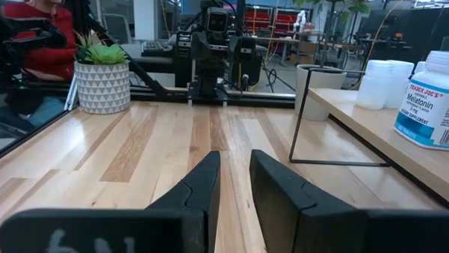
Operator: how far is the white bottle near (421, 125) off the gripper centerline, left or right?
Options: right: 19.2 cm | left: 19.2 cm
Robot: right: 19.2 cm
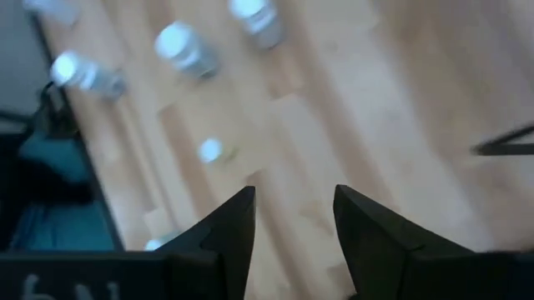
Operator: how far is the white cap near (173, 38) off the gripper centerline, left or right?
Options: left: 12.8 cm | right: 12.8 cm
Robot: left: 12.8 cm
